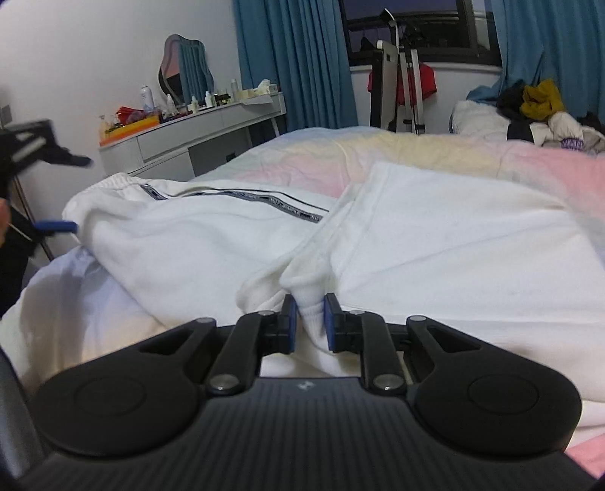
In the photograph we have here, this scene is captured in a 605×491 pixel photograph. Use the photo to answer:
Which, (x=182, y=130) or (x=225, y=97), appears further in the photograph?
(x=225, y=97)

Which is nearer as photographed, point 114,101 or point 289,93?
point 114,101

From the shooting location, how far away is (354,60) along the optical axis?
5.345 ft

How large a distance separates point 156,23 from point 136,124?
0.823 m

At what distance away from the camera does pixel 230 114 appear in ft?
4.948

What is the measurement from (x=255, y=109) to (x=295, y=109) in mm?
382

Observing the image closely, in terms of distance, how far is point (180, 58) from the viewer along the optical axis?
1.441m

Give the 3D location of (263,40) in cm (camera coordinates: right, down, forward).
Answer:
(-33.6, -149.8, 173.0)

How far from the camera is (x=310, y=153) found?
587mm

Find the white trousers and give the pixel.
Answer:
(212, 242)

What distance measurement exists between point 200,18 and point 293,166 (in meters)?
1.874

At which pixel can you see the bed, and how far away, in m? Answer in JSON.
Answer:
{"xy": [378, 151], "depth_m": 0.545}

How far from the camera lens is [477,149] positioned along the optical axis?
480 mm

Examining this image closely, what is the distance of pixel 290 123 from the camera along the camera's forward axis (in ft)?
6.597

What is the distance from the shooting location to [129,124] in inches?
44.12

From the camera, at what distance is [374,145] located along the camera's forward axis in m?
0.573

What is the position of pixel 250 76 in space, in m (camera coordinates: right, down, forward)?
(-0.459, -1.293, 1.962)

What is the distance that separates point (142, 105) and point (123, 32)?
0.525m

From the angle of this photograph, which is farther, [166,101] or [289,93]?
[289,93]
